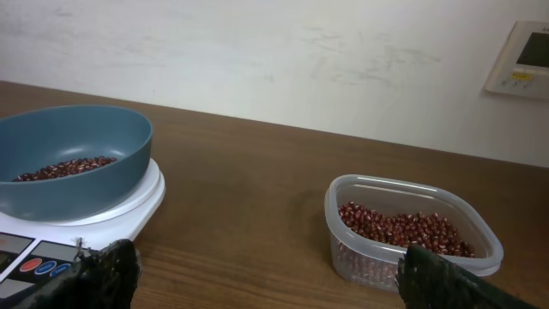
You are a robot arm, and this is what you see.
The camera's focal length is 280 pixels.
(1) How much space is there between your fingertips and the bowl at column 54, row 136?
[a] 55.3 centimetres [b] 36.8 centimetres
Solution: [b] 36.8 centimetres
(2) Depth estimate for the scale at column 37, row 243, please.
[a] 26.3 centimetres [b] 15.8 centimetres
Solution: [a] 26.3 centimetres
(3) If I wanted my jaws lined up with the scale at column 37, row 243, how far would I slide sideways?
[a] 22.5 centimetres to the left [b] 22.5 centimetres to the right
Solution: [a] 22.5 centimetres to the left
